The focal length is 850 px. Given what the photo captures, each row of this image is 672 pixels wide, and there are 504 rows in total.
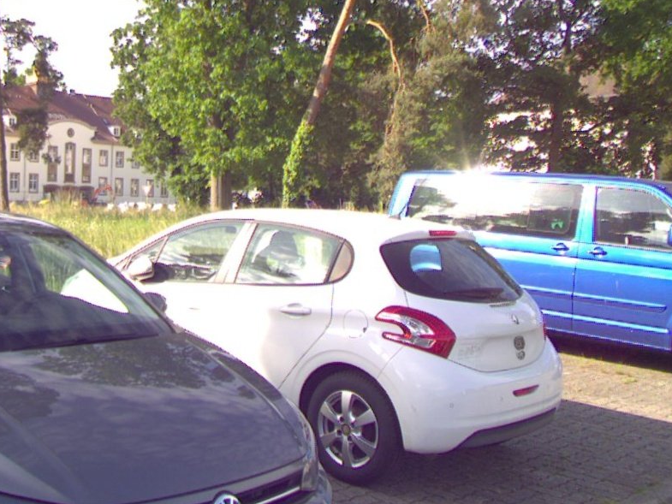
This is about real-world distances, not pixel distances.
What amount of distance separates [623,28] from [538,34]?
13.0 ft

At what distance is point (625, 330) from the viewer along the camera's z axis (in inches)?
373

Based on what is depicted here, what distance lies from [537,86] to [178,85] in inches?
856

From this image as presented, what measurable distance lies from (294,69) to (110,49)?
3235cm

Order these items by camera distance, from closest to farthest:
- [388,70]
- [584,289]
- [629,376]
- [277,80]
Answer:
1. [629,376]
2. [584,289]
3. [388,70]
4. [277,80]

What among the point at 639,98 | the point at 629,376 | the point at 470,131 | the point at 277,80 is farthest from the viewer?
the point at 470,131

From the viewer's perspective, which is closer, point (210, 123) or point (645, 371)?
point (645, 371)

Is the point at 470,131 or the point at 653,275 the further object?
the point at 470,131

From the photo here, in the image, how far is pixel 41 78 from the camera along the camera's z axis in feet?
162

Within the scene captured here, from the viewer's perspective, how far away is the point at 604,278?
951cm

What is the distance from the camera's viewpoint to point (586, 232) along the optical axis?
9743 millimetres

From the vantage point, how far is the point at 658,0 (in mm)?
46378

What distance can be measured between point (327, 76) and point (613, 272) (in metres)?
30.5

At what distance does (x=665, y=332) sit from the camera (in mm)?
9262

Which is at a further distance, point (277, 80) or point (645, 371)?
point (277, 80)

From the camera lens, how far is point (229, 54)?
1726 inches

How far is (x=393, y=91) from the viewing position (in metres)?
40.0

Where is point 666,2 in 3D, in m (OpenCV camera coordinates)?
(15.55, -11.76, 45.86)

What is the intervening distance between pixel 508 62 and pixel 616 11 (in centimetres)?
671

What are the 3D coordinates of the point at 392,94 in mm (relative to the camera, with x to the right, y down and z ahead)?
(2334, -6777, 39332)

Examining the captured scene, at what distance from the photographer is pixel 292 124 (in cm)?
4678

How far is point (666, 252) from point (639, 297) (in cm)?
49

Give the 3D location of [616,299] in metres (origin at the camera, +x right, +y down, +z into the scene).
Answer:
(2.73, 0.44, 9.54)
